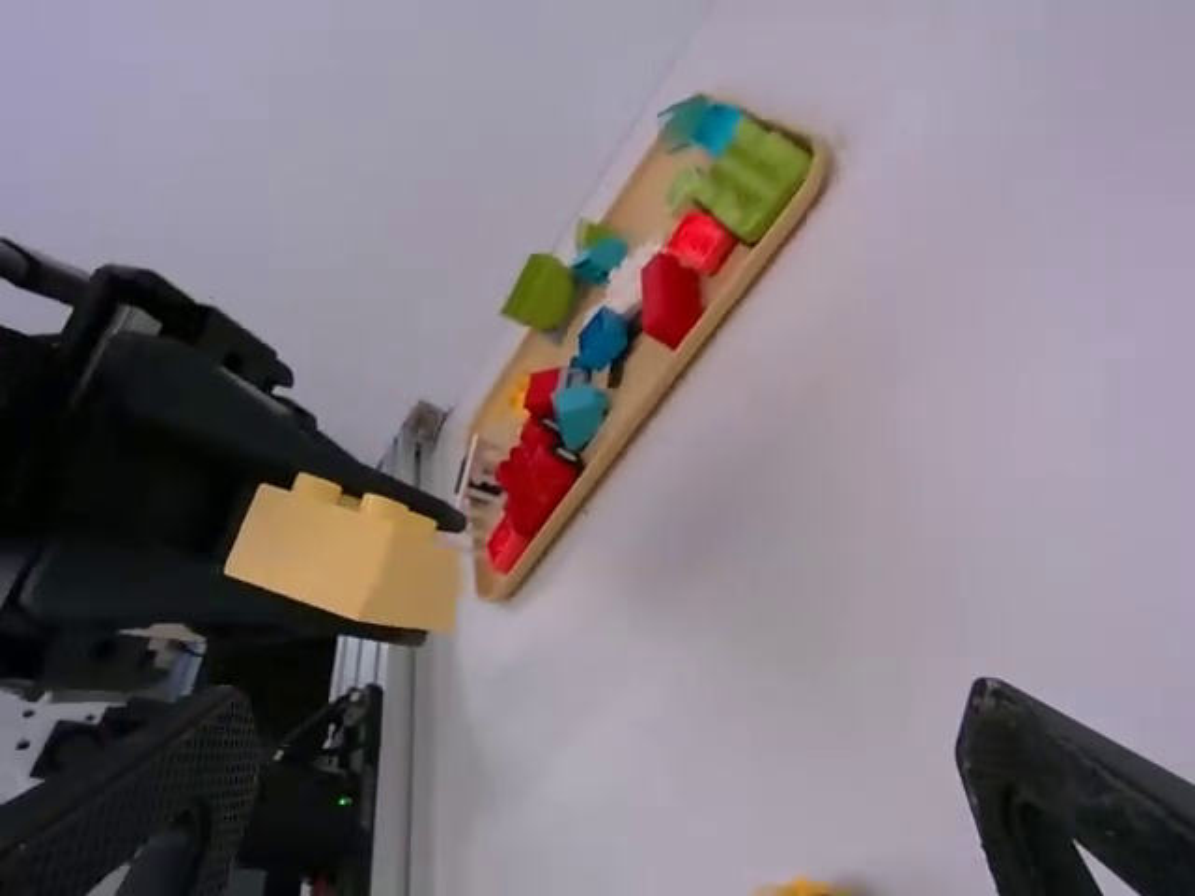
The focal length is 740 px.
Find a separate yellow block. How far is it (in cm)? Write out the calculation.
Pixel: (366, 560)
Opposite edges: (245, 517), (457, 588)
Size in pixels = √((457 - 245)² + (588 - 517)²) = 224 px
Real size ≈ 4.5 cm
Distance = focal length · real size / size in pixels = 740 · 4.5 / 224 = 14.9 cm
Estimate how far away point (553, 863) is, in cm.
35.7
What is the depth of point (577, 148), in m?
0.748
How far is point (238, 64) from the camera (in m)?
0.658
